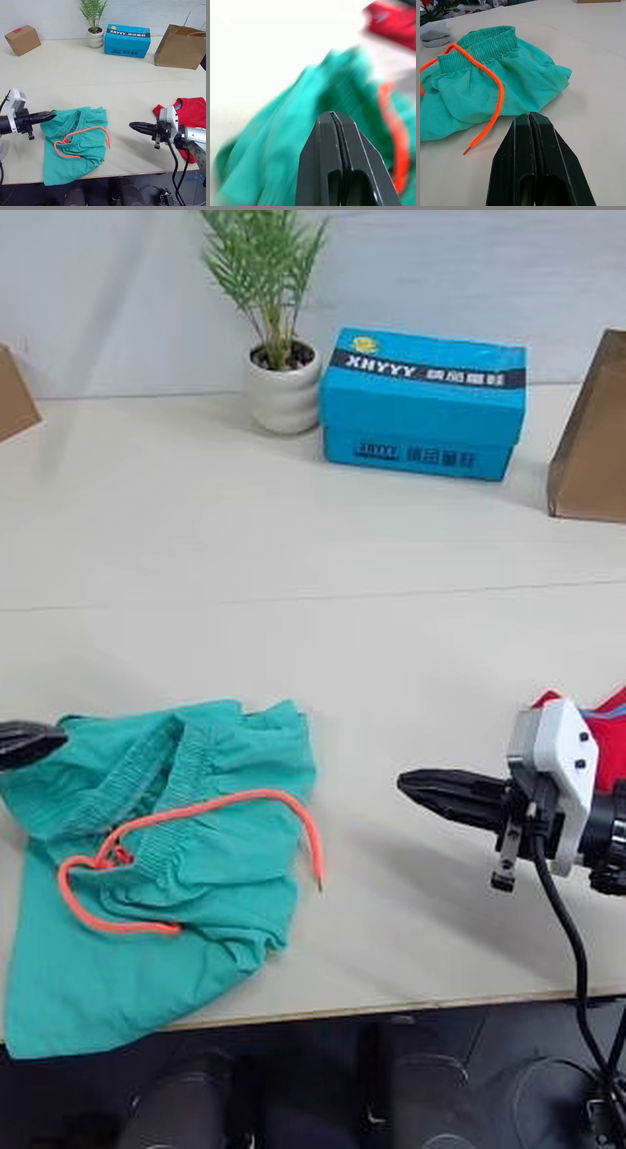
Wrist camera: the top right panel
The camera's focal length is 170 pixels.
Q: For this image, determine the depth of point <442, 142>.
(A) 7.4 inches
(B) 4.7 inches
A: A
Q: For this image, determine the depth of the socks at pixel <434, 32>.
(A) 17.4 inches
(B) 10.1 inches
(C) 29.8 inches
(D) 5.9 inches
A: A
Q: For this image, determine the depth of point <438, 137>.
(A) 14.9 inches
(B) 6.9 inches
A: B
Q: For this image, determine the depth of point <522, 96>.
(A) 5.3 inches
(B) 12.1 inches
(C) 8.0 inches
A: C
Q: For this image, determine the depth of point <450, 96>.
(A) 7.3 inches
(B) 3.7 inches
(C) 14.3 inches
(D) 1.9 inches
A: A
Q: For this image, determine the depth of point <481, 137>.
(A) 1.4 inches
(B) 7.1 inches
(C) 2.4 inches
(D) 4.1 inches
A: B
